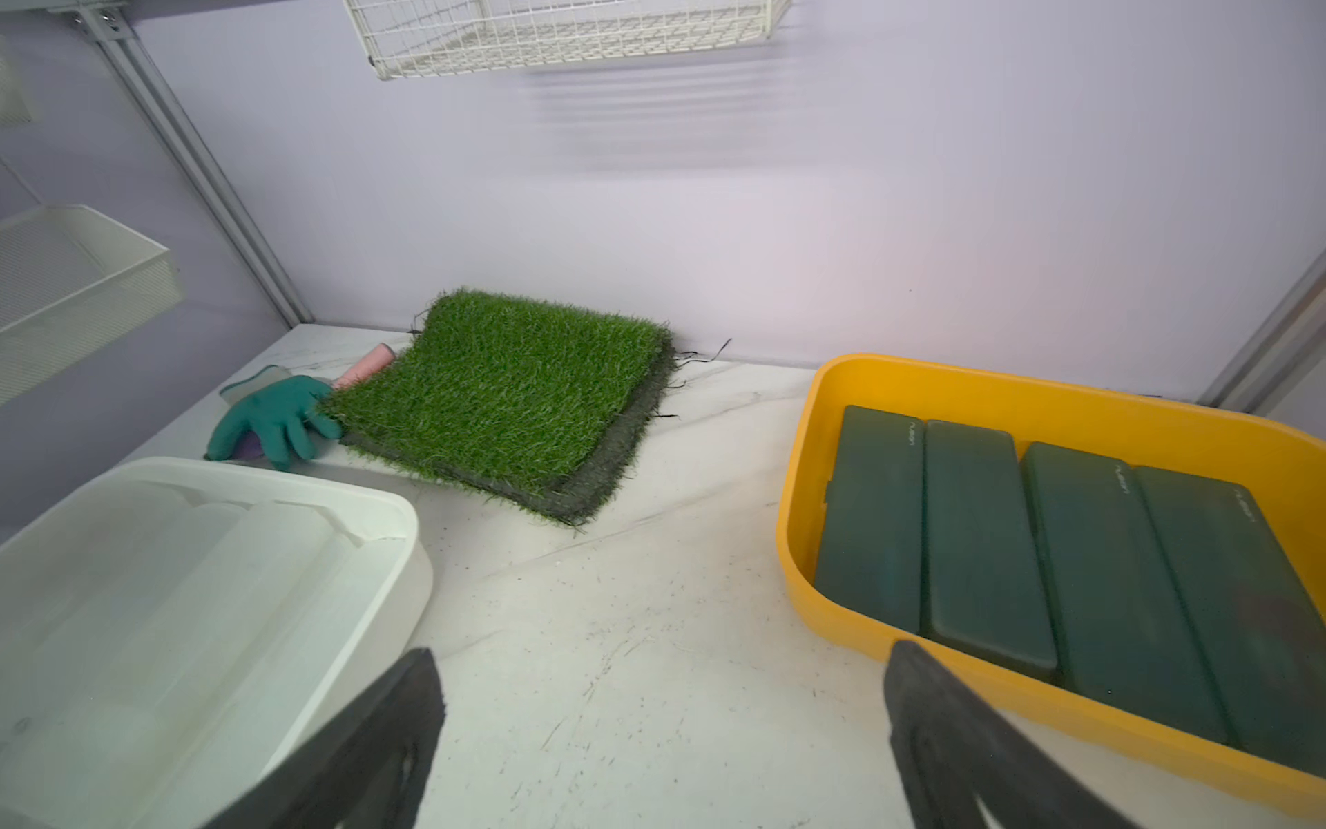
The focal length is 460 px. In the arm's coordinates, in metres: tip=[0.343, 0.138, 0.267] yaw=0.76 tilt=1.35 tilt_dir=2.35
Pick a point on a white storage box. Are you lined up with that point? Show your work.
White storage box: pixel (214, 597)
Where the gripper would land if lowered vertically: below the image
Gap right in the image ≈ -0.371 m
Gap up in the image ≈ 0.147 m
Image right, in the arm's axes = (cos(yaw), sin(yaw)) = (cos(0.76), sin(0.76)) = (0.725, 0.689)
Image up, in the arm's axes = (-sin(yaw), cos(yaw)) = (-0.689, 0.725)
Move = gap right × image right + gap up × image up = -0.371 × (0.725, 0.689) + 0.147 × (-0.689, 0.725) = (-0.370, -0.149) m
Goal = tip + move = (0.343, 0.138) + (-0.370, -0.149) = (-0.027, -0.011) m
Distance to move = √((-0.370)² + (-0.149)²) = 0.399 m
Lined up (within 0.02 m)? 0.399 ≥ 0.02, so no
